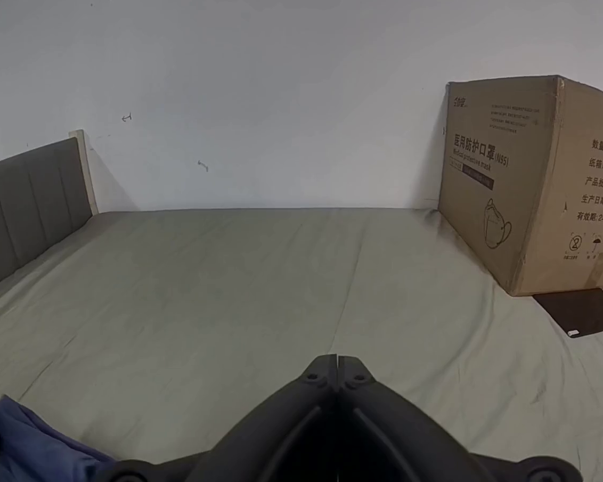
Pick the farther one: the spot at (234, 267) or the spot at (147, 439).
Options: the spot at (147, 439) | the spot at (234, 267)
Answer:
the spot at (234, 267)
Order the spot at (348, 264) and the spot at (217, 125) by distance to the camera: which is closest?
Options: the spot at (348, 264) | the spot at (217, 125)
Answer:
the spot at (348, 264)
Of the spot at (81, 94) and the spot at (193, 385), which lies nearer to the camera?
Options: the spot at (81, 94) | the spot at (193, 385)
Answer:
the spot at (193, 385)
